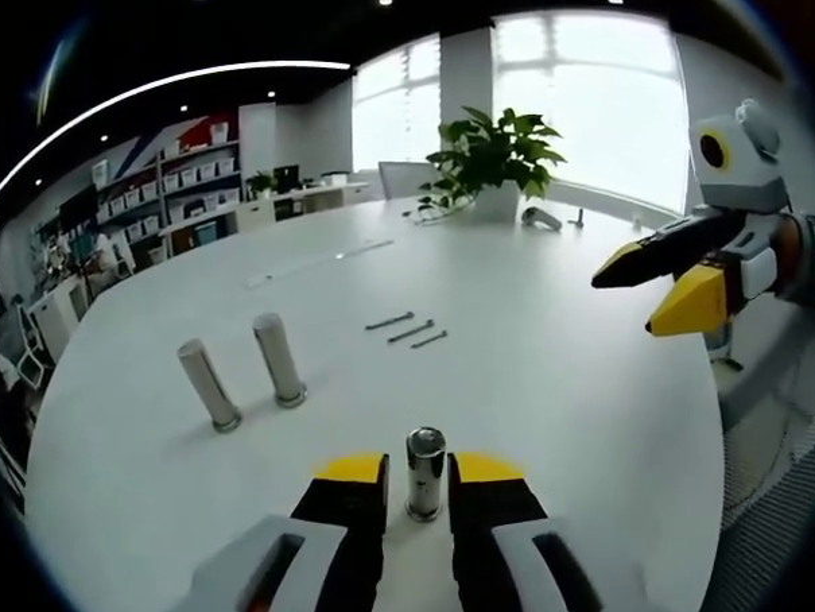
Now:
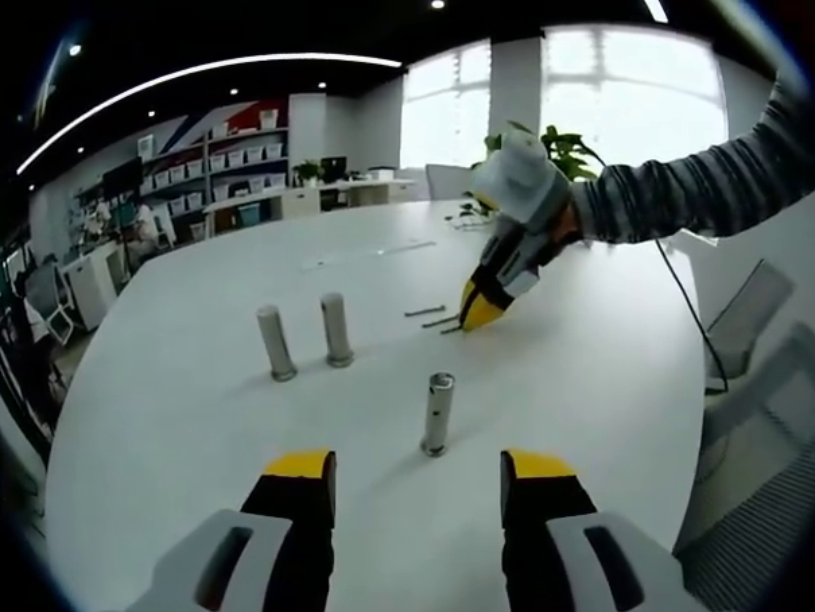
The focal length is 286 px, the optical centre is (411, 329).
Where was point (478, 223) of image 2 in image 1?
[438, 216]
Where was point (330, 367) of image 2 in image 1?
[280, 408]
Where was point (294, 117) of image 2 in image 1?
[244, 129]
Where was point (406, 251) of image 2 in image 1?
[363, 253]
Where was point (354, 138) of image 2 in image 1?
[306, 145]
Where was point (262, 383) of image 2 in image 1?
[201, 436]
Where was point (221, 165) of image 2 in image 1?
[175, 185]
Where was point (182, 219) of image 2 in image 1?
[140, 244]
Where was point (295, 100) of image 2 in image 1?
[245, 111]
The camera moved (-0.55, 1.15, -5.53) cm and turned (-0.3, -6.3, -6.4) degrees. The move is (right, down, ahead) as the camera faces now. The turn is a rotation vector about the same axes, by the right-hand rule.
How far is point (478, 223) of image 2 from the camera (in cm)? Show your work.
Same point in image 1: (438, 216)
Lens distortion: small
With the camera's turn undone = (438, 216) rotated by (0.3, 6.3, 6.4) degrees = (483, 218)
Shift in x = 483 − 478 = 5 px, too small to triangulate
Depth by eye ≈ 83.5 cm
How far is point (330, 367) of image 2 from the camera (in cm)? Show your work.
Same point in image 1: (280, 408)
Lens distortion: too large to triangulate
Depth by eye ≈ 25.0 cm
